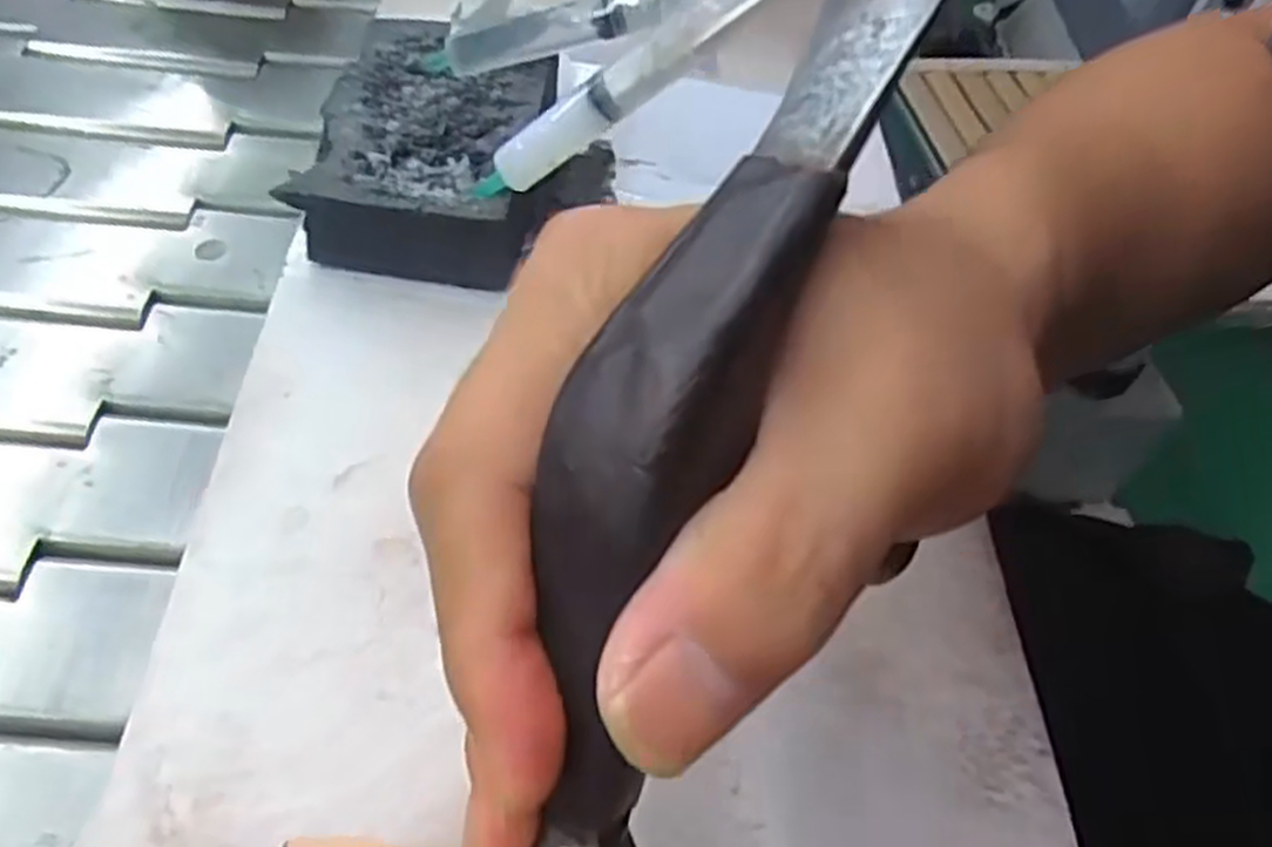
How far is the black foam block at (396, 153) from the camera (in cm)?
37.2
